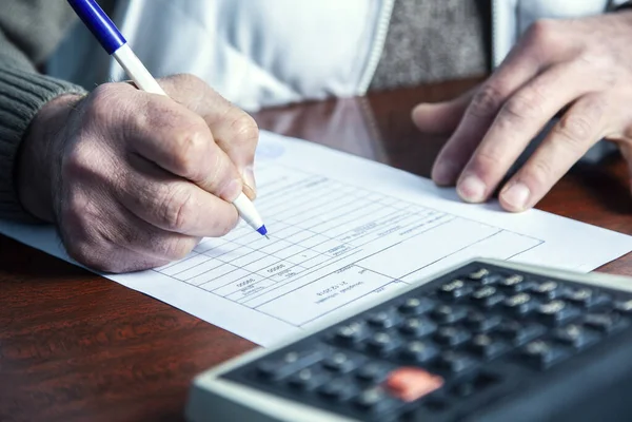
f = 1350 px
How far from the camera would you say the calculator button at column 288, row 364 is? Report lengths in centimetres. 45.2
